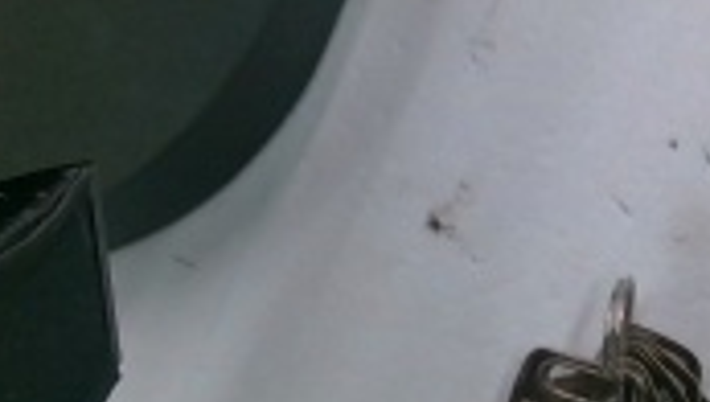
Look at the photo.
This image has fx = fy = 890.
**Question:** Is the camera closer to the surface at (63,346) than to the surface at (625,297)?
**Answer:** Yes

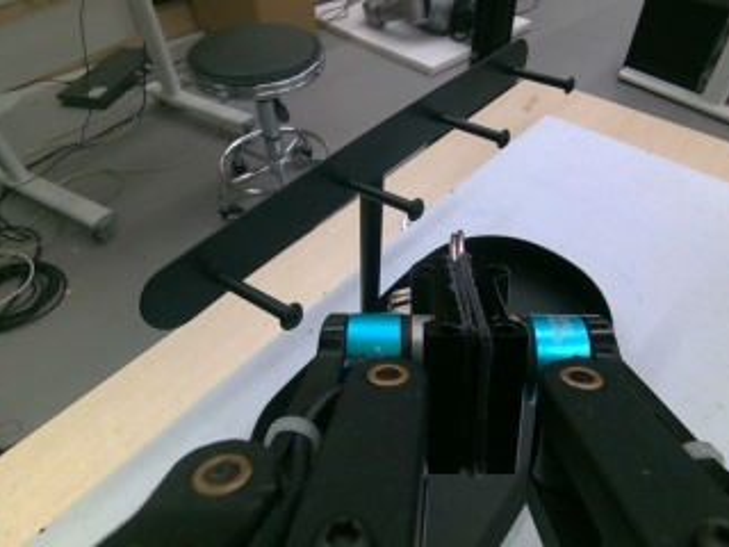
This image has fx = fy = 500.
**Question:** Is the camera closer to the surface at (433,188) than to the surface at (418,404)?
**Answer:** No

